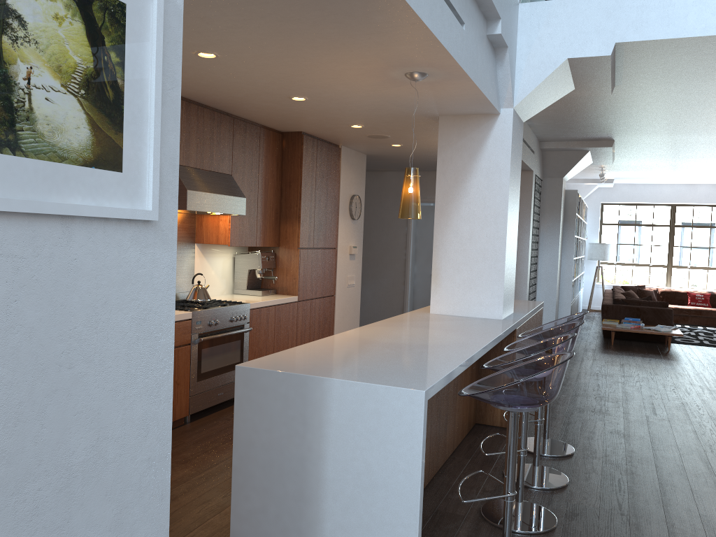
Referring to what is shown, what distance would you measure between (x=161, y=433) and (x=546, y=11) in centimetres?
455

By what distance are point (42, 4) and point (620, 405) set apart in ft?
19.4

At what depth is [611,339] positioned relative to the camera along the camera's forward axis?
10.0 m

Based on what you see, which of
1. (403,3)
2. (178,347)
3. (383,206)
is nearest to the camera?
(403,3)

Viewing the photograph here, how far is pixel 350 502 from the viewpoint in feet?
8.65

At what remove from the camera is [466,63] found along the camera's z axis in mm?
3790

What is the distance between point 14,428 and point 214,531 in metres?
2.27

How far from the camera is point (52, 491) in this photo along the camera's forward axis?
1099mm

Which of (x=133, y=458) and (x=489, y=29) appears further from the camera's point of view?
(x=489, y=29)

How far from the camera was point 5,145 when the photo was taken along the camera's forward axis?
3.17 ft

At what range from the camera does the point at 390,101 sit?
4.67 metres

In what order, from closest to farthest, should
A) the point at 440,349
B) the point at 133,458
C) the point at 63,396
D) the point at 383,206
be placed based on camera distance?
the point at 63,396, the point at 133,458, the point at 440,349, the point at 383,206

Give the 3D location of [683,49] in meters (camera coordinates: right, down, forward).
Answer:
(2.47, -1.66, 4.70)

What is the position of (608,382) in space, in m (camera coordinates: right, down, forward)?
(2.76, 1.25, 6.82)

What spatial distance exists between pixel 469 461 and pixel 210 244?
122 inches

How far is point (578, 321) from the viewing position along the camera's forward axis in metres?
3.89

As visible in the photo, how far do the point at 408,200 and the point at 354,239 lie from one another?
3644 millimetres

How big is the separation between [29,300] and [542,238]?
31.1 feet

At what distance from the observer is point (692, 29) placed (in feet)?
14.5

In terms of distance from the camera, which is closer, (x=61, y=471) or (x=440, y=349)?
(x=61, y=471)

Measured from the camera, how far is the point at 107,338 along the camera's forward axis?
120 cm

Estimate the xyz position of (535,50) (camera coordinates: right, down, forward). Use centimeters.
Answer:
(138, -169, 482)
